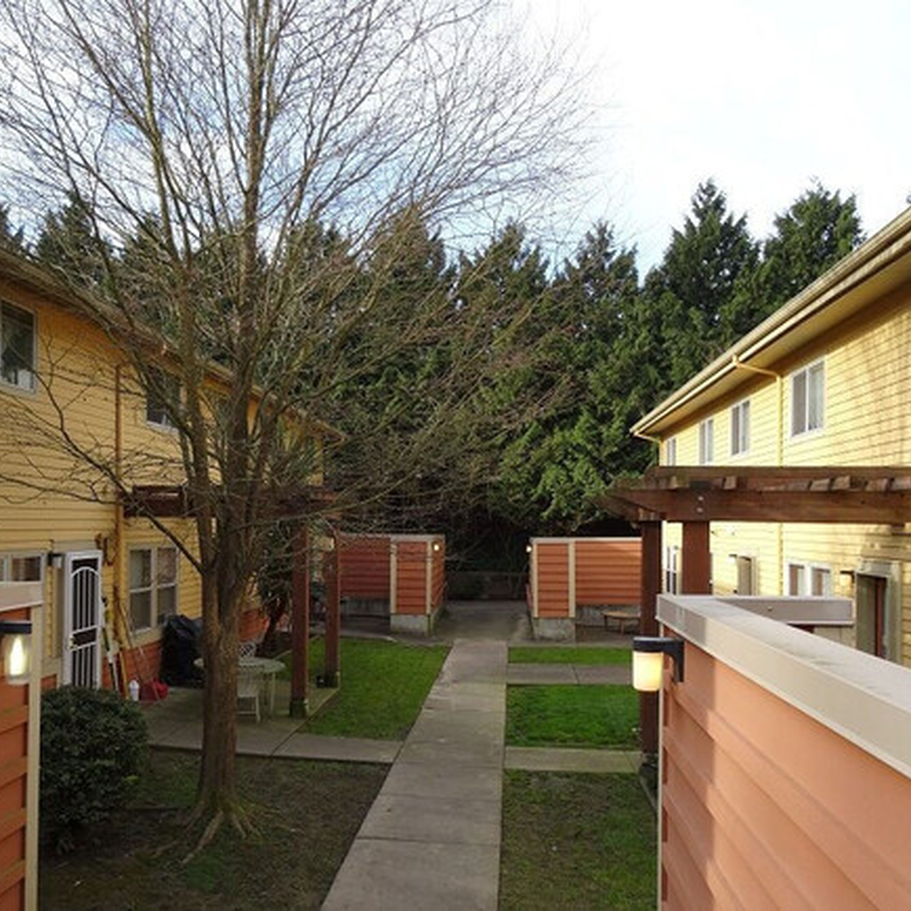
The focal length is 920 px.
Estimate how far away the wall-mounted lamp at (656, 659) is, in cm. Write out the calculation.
Edges: (657, 636), (657, 693)
Real size ≈ 23.0 cm
Size in the image = 693 − 636 = 57 px
Distance = focal length × real size / size in the image = 920 × 23.0 / 57 = 371.2 cm
